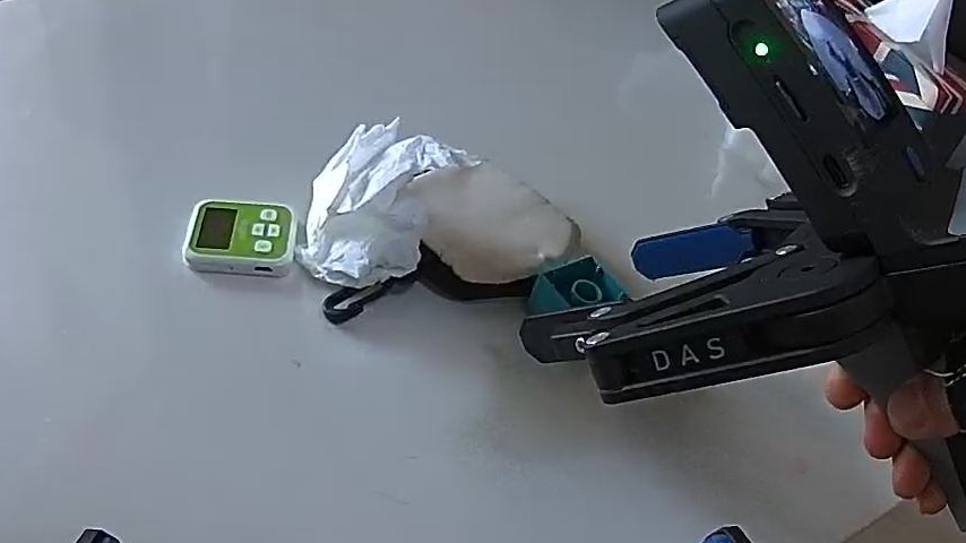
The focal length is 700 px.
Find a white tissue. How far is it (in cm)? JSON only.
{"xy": [363, 223], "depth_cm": 26.7}
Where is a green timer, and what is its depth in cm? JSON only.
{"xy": [232, 233], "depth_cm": 28.8}
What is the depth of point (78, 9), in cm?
41.4
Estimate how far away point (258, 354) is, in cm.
26.2
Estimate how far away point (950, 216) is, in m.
0.13
